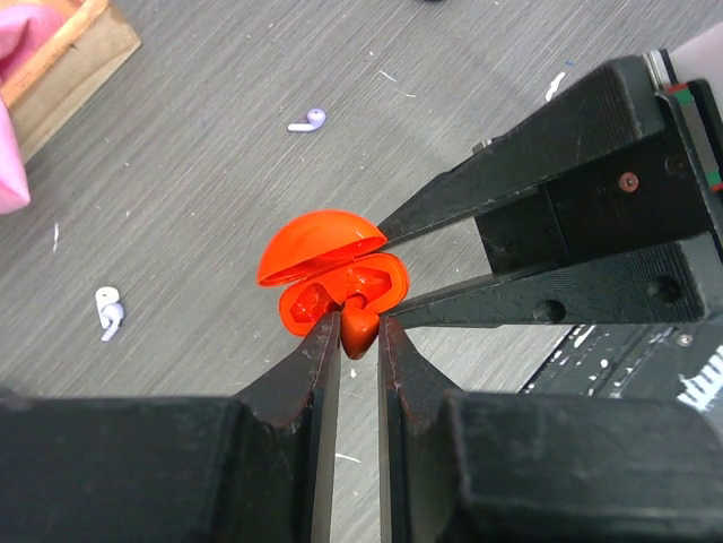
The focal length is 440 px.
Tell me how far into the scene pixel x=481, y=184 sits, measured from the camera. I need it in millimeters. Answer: 143 mm.
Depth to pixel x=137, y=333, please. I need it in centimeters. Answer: 36.1 cm.
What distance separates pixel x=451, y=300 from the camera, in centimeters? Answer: 15.3 cm.
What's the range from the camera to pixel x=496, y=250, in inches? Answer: 7.7 in.
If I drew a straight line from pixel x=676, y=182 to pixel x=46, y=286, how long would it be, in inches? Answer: 16.6 in.
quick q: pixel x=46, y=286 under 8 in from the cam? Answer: No.
